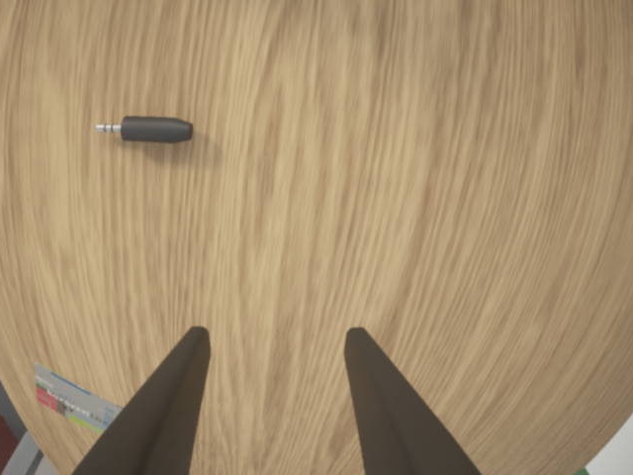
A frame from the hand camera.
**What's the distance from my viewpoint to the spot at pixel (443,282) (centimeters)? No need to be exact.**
I'd estimate 16 centimeters.

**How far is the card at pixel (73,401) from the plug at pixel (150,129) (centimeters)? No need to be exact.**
That's roughly 20 centimeters.

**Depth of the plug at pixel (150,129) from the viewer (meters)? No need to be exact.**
Estimated at 0.10 meters.

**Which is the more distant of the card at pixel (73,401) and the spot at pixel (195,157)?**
Probably the card at pixel (73,401).

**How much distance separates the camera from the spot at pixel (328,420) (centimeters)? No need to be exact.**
It's 19 centimeters away.

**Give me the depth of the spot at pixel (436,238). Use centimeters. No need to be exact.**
Roughly 15 centimeters.

